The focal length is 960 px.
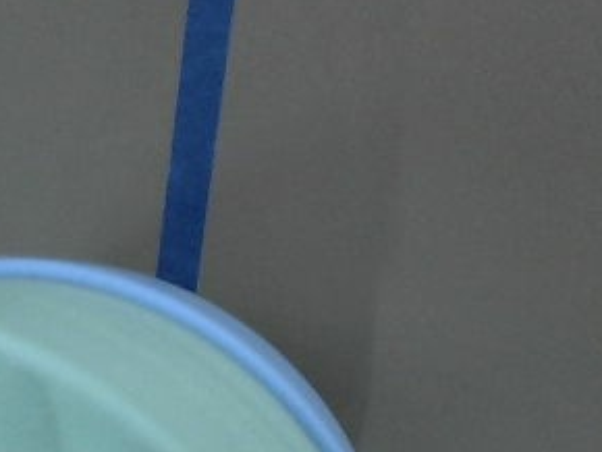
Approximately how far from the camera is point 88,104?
0.209m

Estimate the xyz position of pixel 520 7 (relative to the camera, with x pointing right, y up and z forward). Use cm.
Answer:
(4.2, 4.2, 18.4)

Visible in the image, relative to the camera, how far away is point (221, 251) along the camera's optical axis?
21.1 cm

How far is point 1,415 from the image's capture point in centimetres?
18.9

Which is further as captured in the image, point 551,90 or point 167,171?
point 167,171

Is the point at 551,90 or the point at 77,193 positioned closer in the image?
the point at 551,90

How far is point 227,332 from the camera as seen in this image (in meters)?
0.203

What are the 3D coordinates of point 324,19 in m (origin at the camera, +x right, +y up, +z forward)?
(0.005, 0.042, 0.193)

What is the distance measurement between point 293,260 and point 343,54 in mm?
45

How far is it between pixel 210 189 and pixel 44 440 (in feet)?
0.202

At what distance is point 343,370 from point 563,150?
0.067 meters

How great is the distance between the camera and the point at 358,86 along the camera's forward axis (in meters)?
0.195

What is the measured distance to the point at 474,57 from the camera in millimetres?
189

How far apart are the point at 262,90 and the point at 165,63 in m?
0.022

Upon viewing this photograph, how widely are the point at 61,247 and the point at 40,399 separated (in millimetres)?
43

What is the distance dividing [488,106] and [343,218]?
0.038m

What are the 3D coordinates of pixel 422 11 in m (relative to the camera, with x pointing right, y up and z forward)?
(0.024, 0.043, 0.189)

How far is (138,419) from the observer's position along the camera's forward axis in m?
0.158

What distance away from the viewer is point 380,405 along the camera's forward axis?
0.211m

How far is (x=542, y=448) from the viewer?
20.5cm
